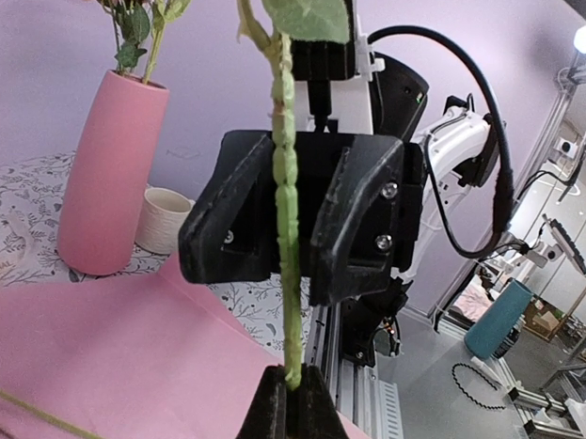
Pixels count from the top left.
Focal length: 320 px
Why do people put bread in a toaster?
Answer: They do it to make the bread warm, brown and crisp.
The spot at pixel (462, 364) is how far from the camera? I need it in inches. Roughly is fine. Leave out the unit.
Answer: 24
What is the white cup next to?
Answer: The white cup is next to a pink vase on the table.
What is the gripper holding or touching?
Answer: A green plant stem.
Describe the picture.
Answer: A close-up view shows a green stem in front of a black robot gripper, with a pink vase, a white cup and pink sheet material on a patterned table, and more robot equipment in the background.
